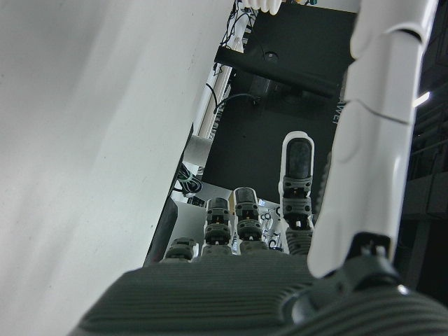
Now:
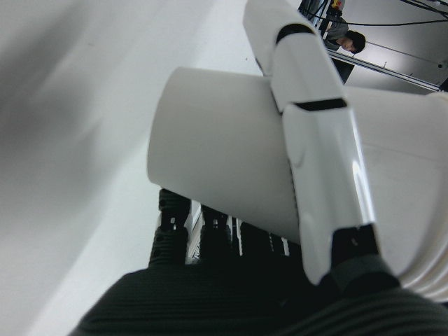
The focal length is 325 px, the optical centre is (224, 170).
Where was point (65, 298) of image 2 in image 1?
[141, 92]
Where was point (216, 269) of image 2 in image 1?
on the gripper
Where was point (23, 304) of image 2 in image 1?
[124, 77]
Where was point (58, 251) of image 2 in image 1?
[138, 45]
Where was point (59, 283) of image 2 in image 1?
[139, 75]
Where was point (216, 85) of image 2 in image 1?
out of view
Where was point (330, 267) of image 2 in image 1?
on the gripper
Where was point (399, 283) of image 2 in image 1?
on the gripper
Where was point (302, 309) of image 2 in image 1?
on the gripper
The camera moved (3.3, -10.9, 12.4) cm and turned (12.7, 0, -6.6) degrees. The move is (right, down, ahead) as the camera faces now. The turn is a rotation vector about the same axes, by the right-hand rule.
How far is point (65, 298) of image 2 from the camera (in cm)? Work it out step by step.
Same point in image 1: (141, 92)
Lens distortion: small
Corrected for the turn = (141, 92) rotated by (-12.7, 0, 6.6) degrees = (149, 157)
Parallax in y = 157 - 298 = -141 px
Pixels from centre = 157 - 170 = -13 px
Depth = (focal length * move down - pixels from centre * move ahead) / parallax = (325 * (-10.9) - (-13) * 12.4) / (-141) = (-3542.5 - (-161.2)) / (-141) = -3381.3 / (-141) = 24.0 cm
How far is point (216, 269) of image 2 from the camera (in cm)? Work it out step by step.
Same point in image 1: it moves with the camera, so can't triangulate
Depth ≈ 9.8 cm
